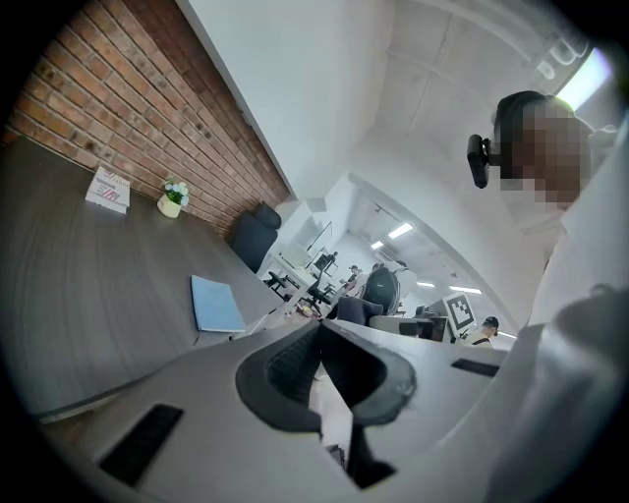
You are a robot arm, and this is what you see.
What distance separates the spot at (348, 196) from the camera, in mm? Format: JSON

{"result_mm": 3376}

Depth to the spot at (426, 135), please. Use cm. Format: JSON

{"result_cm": 150.7}

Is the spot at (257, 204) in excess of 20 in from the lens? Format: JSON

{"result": true}

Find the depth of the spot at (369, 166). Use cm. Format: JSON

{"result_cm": 166.1}

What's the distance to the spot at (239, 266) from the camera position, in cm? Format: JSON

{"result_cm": 77.2}

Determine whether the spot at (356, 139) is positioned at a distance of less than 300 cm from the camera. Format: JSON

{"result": true}

